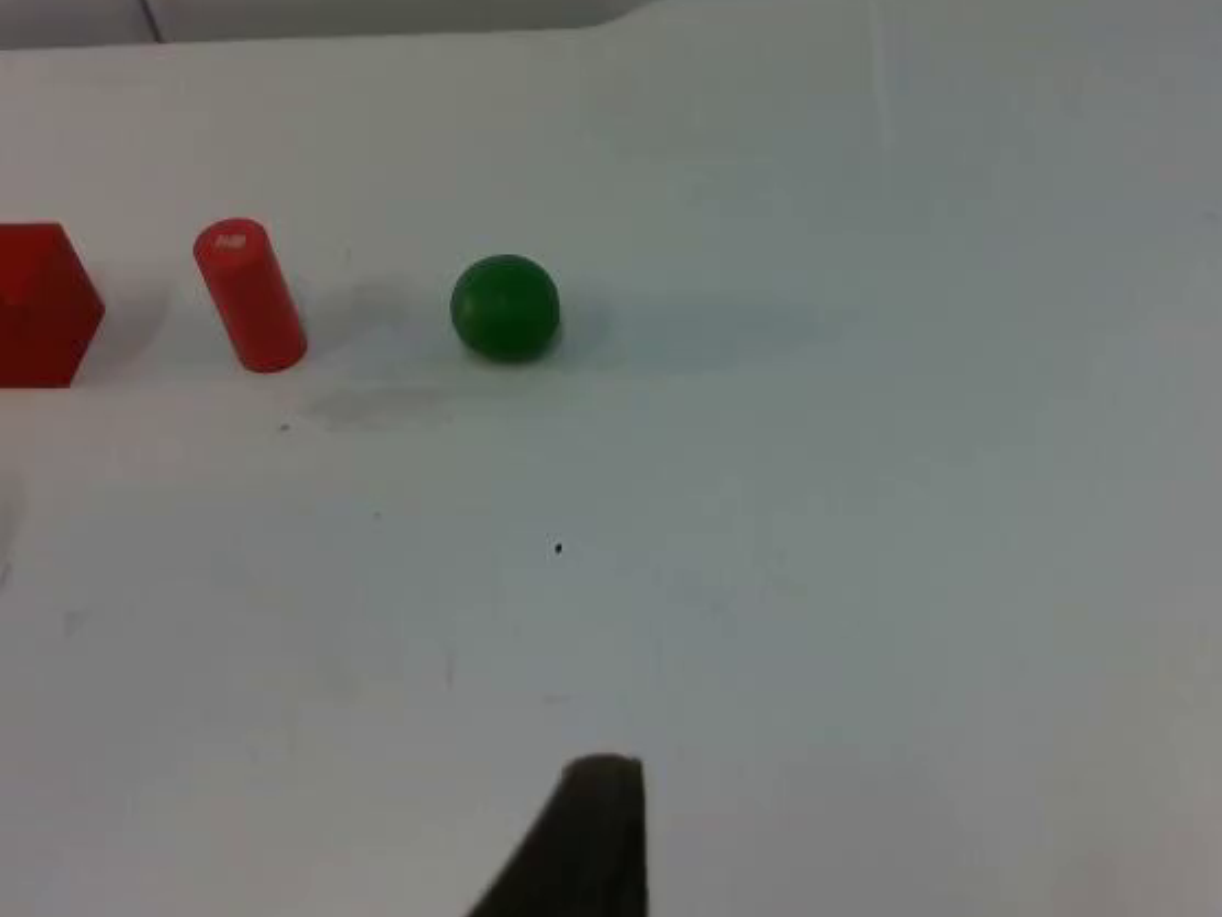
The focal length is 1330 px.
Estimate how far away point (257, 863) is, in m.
0.415
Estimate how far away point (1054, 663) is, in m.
0.449
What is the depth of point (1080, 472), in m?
0.503
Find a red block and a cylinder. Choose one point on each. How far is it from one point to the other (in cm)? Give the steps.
Red block: pixel (51, 308), depth: about 53.8 cm
Cylinder: pixel (235, 257), depth: about 51.0 cm
Difference across the image: about 8.4 cm
Depth difference = 53.8 - 51.0 = 2.8 cm
Straight-line distance = sqrt(difference across the image^2 + depth difference^2) = sqrt(8.4^2 + 2.8^2) = 8.9 cm
